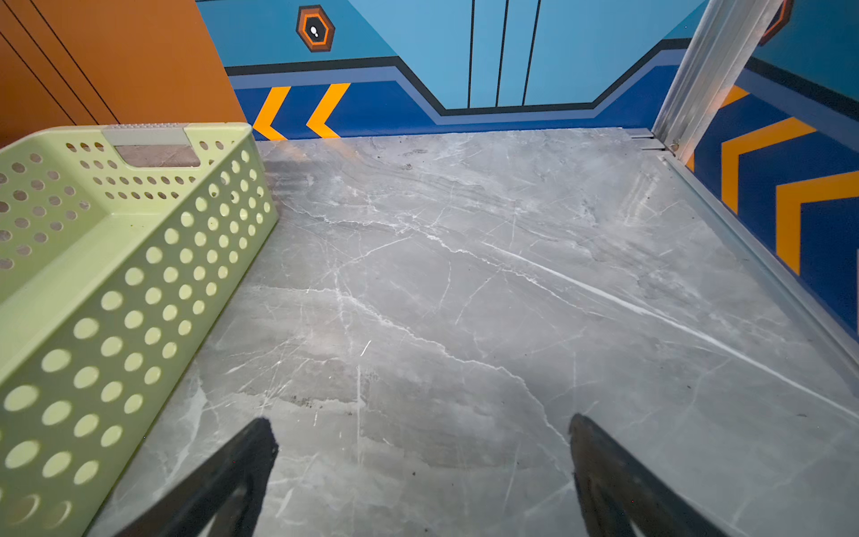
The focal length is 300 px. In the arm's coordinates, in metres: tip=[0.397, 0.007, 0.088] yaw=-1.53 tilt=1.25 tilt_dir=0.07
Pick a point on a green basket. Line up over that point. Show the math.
Green basket: pixel (116, 278)
Spot straight below the gripper: (430, 489)
Offset right in the picture ≈ -0.152 m
Offset up in the picture ≈ 0.067 m
Picture right, in the arm's axes = (cos(yaw), sin(yaw)) = (cos(-1.53), sin(-1.53)) = (0.041, -0.999)
Picture up, in the arm's axes = (-sin(yaw), cos(yaw)) = (0.999, 0.041)
Move = offset right × picture right + offset up × picture up = -0.152 × (0.041, -0.999) + 0.067 × (0.999, 0.041) = (0.061, 0.155) m
Goal = tip + move = (0.397, 0.007) + (0.061, 0.155) = (0.458, 0.162) m
Distance to move = √(0.061² + 0.155²) = 0.167 m
Lined up before the move (within 0.02 m)? 0.167 ≥ 0.02, so no
